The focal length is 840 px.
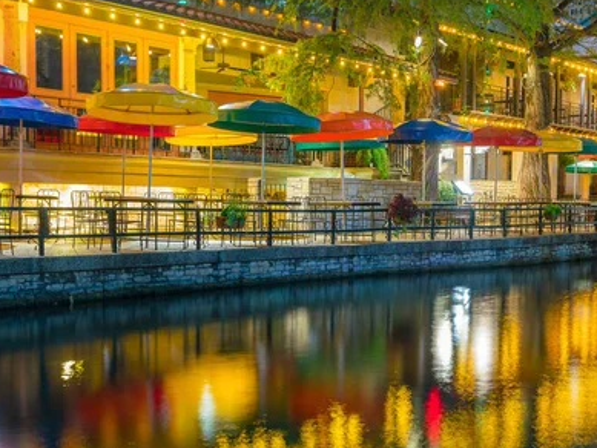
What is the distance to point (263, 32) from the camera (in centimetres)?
2682

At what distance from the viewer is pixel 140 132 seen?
19110 millimetres

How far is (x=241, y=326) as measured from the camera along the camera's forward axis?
11.4 metres

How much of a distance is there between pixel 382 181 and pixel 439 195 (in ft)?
12.6

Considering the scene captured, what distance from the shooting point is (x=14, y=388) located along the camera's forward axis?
25.4ft

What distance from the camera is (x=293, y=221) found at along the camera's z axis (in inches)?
701

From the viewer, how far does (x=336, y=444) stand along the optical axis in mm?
6095

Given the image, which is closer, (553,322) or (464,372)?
(464,372)

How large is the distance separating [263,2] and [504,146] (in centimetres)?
1038

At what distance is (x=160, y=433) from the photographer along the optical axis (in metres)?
6.37

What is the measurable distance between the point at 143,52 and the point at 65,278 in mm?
13490

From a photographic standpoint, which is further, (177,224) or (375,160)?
(375,160)

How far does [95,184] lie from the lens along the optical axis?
22.5 m

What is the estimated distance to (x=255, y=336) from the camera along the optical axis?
34.6 ft

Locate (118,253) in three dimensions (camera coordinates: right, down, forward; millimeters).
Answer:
(-2875, 483, 13598)

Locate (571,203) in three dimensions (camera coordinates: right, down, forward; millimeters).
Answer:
(9171, -699, 27900)

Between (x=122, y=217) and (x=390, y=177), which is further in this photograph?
(x=390, y=177)

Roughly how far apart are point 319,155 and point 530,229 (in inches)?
316

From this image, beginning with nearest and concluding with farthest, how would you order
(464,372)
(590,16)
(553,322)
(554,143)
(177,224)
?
(464,372) < (553,322) < (177,224) < (554,143) < (590,16)

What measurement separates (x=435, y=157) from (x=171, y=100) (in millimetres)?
11649

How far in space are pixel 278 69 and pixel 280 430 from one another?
66.0ft

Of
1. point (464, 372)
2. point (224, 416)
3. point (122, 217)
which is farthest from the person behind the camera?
point (122, 217)

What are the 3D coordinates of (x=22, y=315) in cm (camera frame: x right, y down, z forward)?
(-388, 129, 1196)
